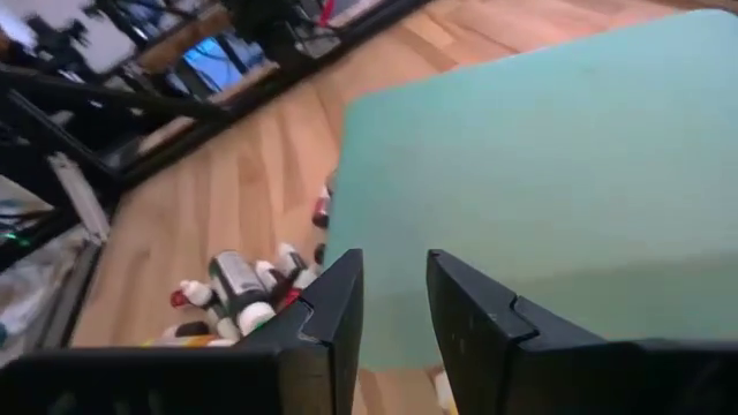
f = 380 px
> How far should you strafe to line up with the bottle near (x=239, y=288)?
11.5 centimetres left
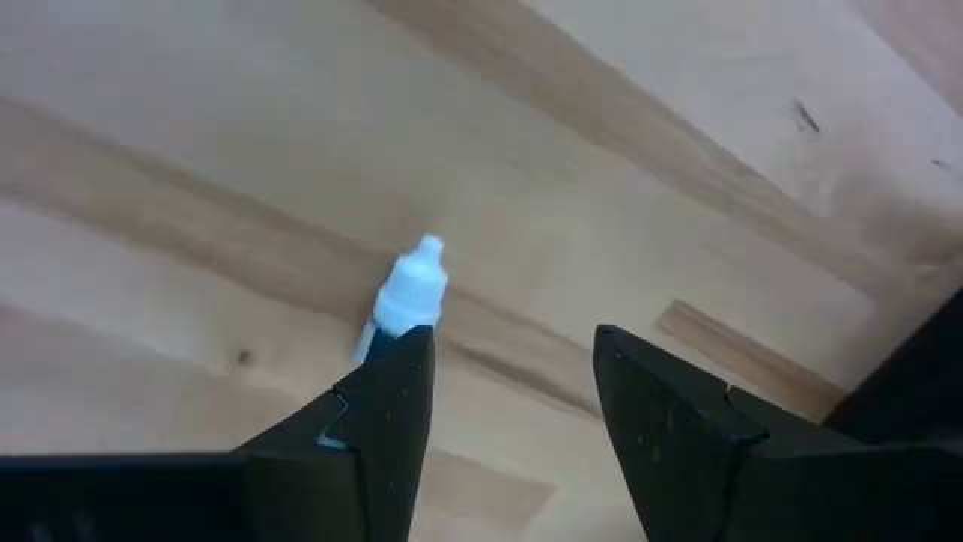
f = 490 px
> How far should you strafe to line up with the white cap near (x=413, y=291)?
2.8 centimetres left
